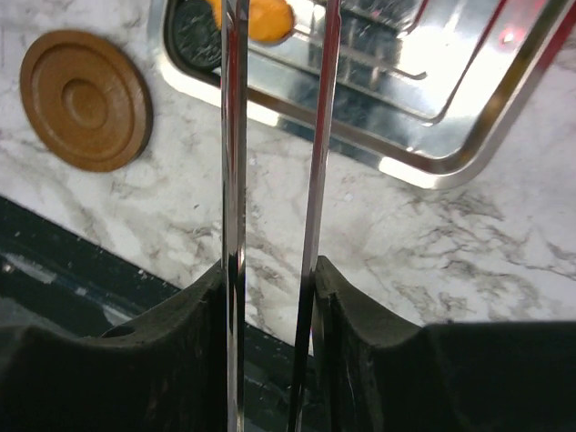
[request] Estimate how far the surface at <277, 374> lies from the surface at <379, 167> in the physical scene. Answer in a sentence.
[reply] My estimate is 243 millimeters.
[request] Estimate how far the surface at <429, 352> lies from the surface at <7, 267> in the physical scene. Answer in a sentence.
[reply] My estimate is 466 millimeters.
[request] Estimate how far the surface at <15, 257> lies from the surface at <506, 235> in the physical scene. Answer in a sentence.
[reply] My estimate is 466 millimeters.
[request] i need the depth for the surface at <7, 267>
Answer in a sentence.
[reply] I'd estimate 377 millimeters.
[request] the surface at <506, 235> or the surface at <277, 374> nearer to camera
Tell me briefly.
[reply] The surface at <506, 235>.
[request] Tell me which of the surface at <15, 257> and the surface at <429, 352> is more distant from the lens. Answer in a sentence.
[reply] It's the surface at <15, 257>.
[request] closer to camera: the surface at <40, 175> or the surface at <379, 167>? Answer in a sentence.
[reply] It looks like the surface at <379, 167> is nearer.
